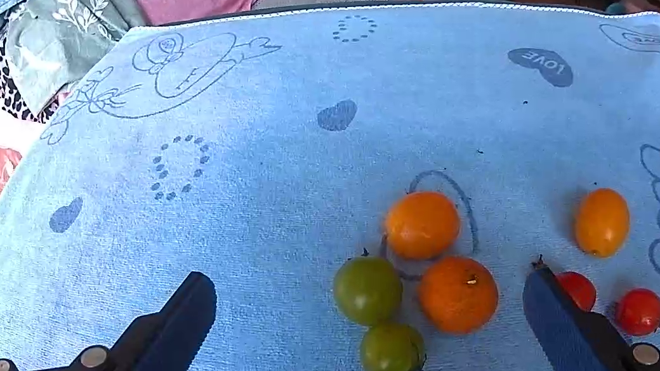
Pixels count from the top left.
Question: Is the orange at 457,293 under 2.4 cm across? Write 1 for yes and 0 for no.
Answer: 0

Question: So in this shot, is the small green tomato at 393,352 right or left of the blue patterned towel at 259,138?
Answer: Right.

Question: in the frame, does the blue patterned towel at 259,138 sit left or right of the orange at 457,293?
Answer: Left.

Question: The small green tomato at 393,352 doesn't move, so does the blue patterned towel at 259,138 have to travel farther from the camera or closer to the camera to get to it?
Answer: Closer.

Question: Is the blue patterned towel at 259,138 a place that the orange at 457,293 reaches by moving closer to the camera or farther from the camera?
Answer: Farther.

Question: Starting from the orange at 457,293, which way in the image do you go to reach the blue patterned towel at 259,138: up or down?
Answer: Up.

